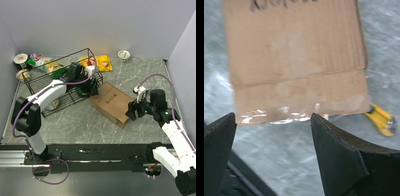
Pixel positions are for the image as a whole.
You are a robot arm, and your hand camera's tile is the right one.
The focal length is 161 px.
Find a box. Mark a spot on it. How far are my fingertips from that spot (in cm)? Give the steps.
Where the fingertips would meet: pixel (272, 116), depth: about 14.9 cm
Box: pixel (295, 53), depth: about 19.7 cm
Ahead = object depth - fingertip depth = 19.7 - 14.9 = 4.8 cm
Right of the fingertips: about 2.6 cm
Down from the fingertips: about -7.2 cm
Straight-line distance = sqrt(ahead^2 + right^2 + down^2) = sqrt(4.8^2 + 2.6^2 + (-7.2)^2) = 9.0 cm
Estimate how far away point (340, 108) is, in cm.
18.8
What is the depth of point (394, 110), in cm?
27.3
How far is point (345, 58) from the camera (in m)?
0.19
